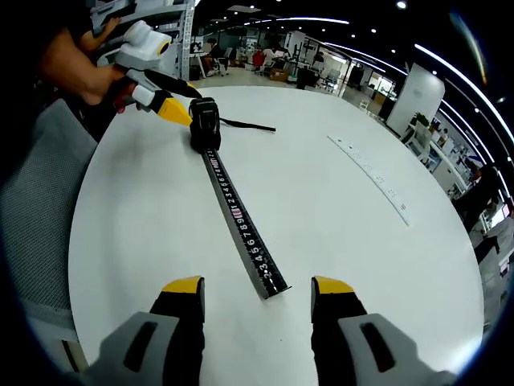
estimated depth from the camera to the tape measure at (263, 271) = 15.6 centimeters
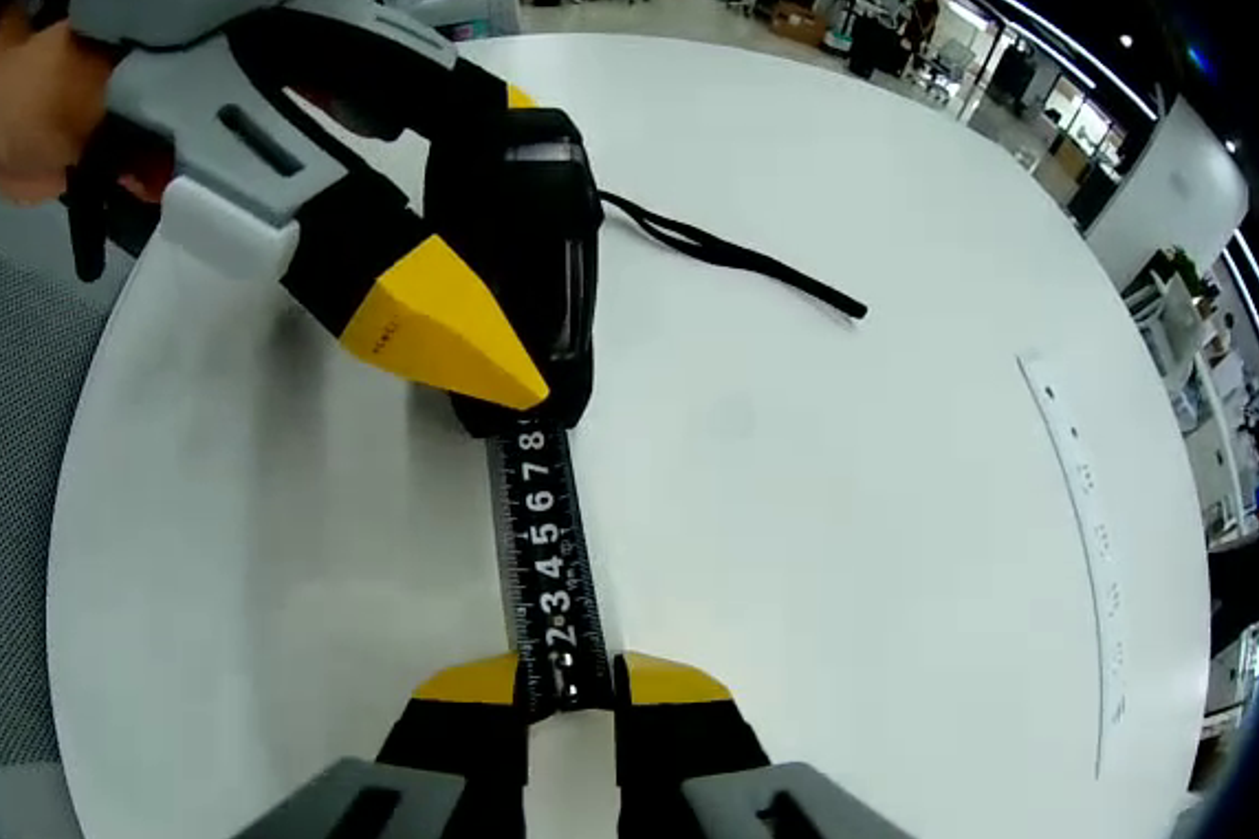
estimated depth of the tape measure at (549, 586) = 12.0 centimeters
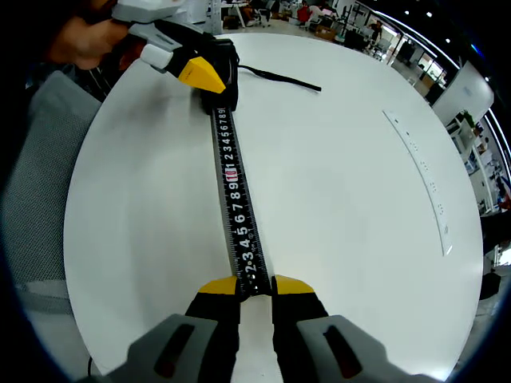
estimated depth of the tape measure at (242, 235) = 12.0 centimeters
